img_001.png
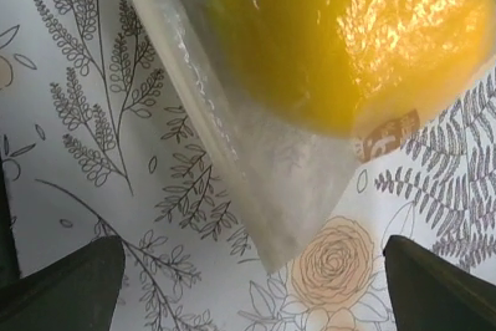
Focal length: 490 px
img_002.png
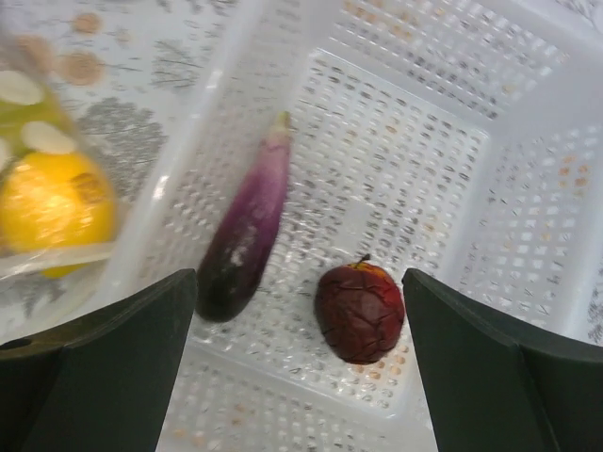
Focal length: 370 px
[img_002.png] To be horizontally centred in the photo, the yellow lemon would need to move right.
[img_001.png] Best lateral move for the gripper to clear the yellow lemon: left.
